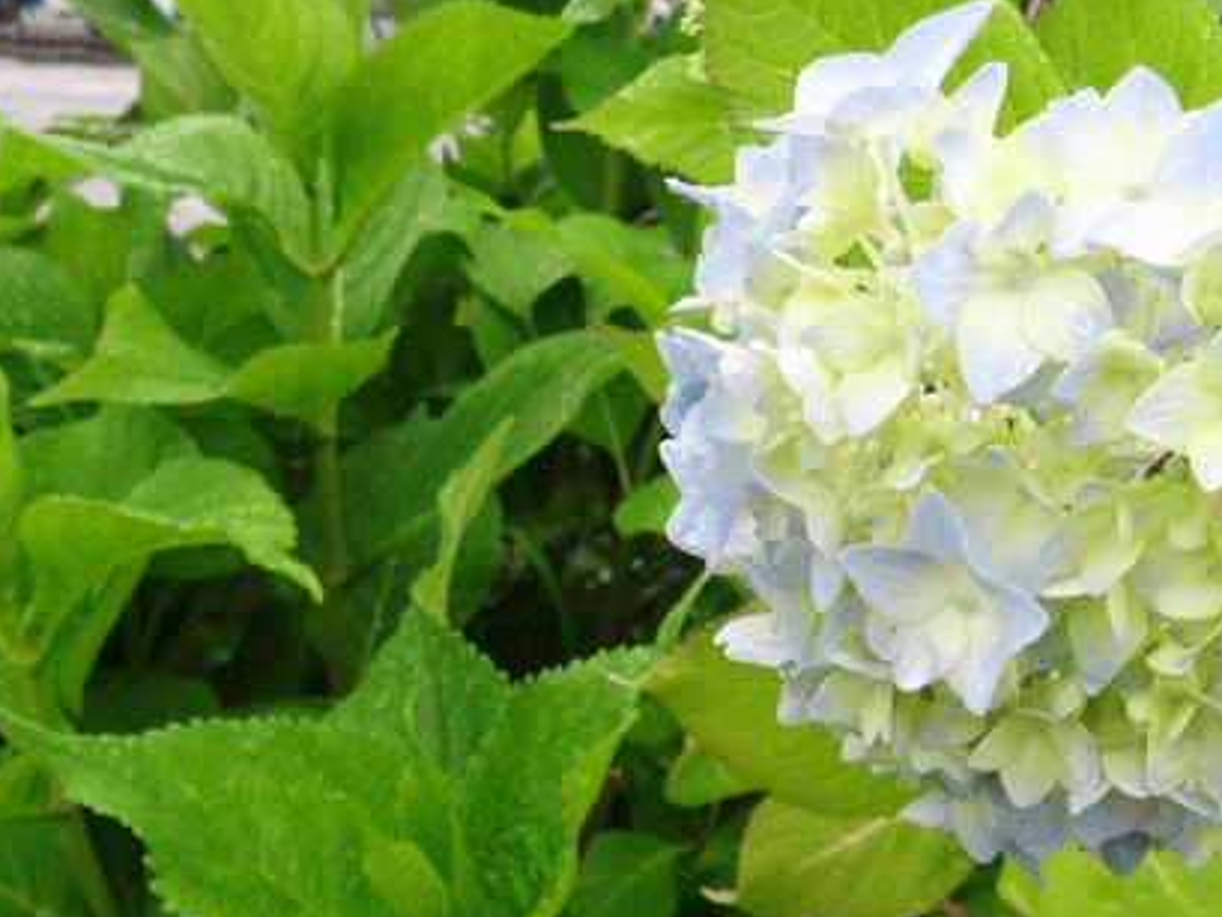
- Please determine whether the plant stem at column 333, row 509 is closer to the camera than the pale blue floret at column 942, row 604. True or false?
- False.
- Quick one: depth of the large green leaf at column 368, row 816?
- 14.1 inches.
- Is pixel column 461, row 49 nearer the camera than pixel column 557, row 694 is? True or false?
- False.
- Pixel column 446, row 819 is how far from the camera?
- 14.3 inches.
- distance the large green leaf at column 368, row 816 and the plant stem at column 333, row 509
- 6.9 inches.
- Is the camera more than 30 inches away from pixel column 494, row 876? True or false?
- False.
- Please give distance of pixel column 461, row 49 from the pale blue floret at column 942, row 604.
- 10.2 inches.
